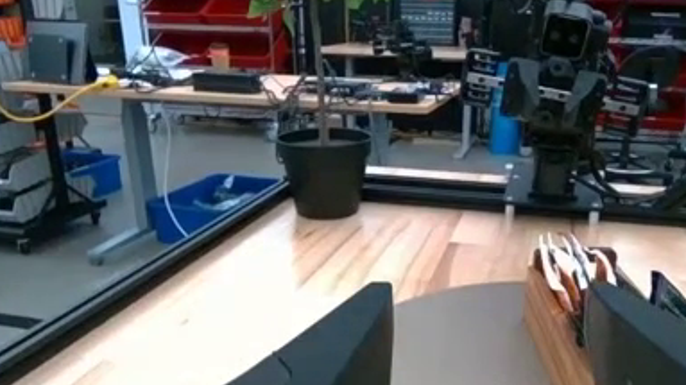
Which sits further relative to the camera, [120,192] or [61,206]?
[120,192]

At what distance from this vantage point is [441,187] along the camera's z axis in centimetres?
81.2

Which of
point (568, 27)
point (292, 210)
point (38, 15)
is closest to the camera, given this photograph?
point (568, 27)

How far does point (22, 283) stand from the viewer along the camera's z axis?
2.578 meters

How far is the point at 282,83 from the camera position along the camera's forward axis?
241.9 centimetres

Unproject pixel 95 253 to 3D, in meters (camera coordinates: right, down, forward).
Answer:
(-1.070, 0.272, 2.752)

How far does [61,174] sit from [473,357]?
2931 millimetres

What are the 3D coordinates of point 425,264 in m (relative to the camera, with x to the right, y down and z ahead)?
(0.087, 0.075, 0.600)

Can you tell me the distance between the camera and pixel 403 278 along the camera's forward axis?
1.868 feet

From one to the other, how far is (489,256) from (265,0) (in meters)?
0.394

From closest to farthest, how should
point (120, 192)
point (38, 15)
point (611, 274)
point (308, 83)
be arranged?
point (611, 274) → point (308, 83) → point (38, 15) → point (120, 192)

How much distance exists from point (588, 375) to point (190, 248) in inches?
17.10

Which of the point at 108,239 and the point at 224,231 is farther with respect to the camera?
the point at 108,239

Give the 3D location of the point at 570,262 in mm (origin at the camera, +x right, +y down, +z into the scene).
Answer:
(168, 52, 409)

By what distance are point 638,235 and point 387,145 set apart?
6.177 ft

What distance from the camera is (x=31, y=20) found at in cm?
267.6

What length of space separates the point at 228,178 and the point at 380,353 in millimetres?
3207

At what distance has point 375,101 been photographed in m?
2.054

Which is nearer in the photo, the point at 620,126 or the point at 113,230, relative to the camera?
the point at 620,126

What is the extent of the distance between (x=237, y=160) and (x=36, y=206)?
1.224m

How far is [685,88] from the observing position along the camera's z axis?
335.0cm

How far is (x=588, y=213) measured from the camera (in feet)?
2.278

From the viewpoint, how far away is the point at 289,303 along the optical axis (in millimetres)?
533
